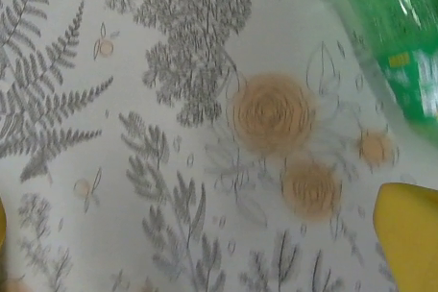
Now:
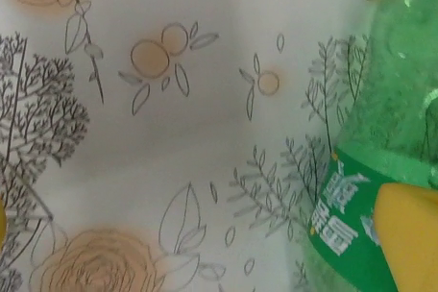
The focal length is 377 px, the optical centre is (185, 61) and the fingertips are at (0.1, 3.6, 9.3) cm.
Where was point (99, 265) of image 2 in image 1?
[268, 100]
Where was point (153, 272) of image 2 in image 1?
[306, 106]
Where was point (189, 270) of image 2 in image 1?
[332, 106]
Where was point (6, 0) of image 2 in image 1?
out of view
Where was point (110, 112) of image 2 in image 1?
out of view
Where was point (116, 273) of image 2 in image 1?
[281, 106]
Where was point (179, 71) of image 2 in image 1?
out of view
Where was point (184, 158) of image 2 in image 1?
[316, 25]
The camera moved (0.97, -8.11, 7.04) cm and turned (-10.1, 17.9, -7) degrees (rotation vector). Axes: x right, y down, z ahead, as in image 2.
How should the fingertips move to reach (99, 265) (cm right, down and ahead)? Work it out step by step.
Same point in image 1: (268, 100)
Lens distortion: small
Without the rotation = (268, 100) rotated by (10.1, -17.9, 7) degrees = (148, 35)
Disparity in y = 35 - 265 = -230 px
Pixels from centre = 35 - 61 = -26 px
Depth = (focal length * move down - pixels from centre * move ahead) / disparity = (377 * (-8.11) - (-26) * 7.04) / (-230) = (-3057.47 - (-183.04)) / (-230) = -2874.43 / (-230) = 12.5 cm
Right of the camera = (x - centre x) * depth / focal length = (99 - 185) * 12.5 / 377 = -2.9 cm
Down from the camera = (y - centre y) * depth / focal length = (265 - 61) * 12.5 / 377 = 6.8 cm
From the fingertips = (right, down, depth) - fingertips = (-2.9, 6.8, 12.5) - (0.1, 3.6, 9.3) = (-3.0, 3.2, 3.2) cm
If I closed now, would that point be between the fingertips? no
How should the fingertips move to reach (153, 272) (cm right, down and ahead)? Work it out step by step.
Same point in image 1: (306, 106)
Lens distortion: small
Without the rotation = (306, 106) rotated by (10.1, -17.9, 7) degrees = (182, 45)
Disparity in y = 45 - 272 = -227 px
Pixels from centre = 45 - 61 = -16 px
Depth = (focal length * move down - pixels from centre * move ahead) / disparity = (377 * (-8.11) - (-16) * 7.04) / (-227) = (-3057.47 - (-112.64)) / (-227) = -2944.83 / (-227) = 13.0 cm
Right of the camera = (x - centre x) * depth / focal length = (153 - 185) * 13.0 / 377 = -1.1 cm
Down from the camera = (y - centre y) * depth / focal length = (272 - 61) * 13.0 / 377 = 7.3 cm
From the fingertips = (right, down, depth) - fingertips = (-1.1, 7.3, 13.0) - (0.1, 3.6, 9.3) = (-1.2, 3.7, 3.7) cm
If I closed now, would that point be between the fingertips? no
